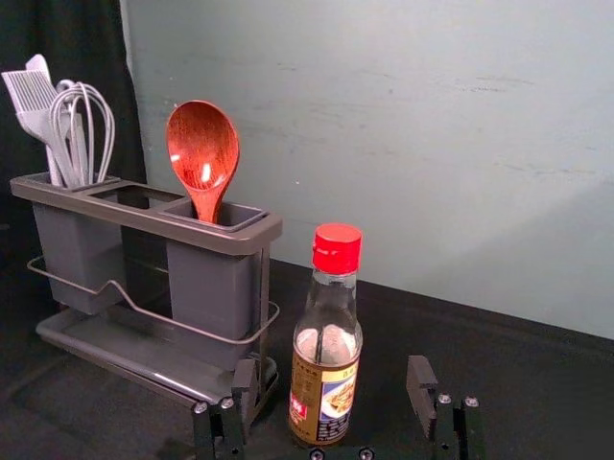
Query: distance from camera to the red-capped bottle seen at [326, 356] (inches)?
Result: 9.5 in
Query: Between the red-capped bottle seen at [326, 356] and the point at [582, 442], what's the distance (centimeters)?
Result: 25.1 cm
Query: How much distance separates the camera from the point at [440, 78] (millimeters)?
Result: 688 mm
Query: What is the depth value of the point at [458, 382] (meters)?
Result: 0.362 m
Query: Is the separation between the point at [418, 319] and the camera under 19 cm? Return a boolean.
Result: false
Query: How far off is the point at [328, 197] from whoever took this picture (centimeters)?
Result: 84.5 cm
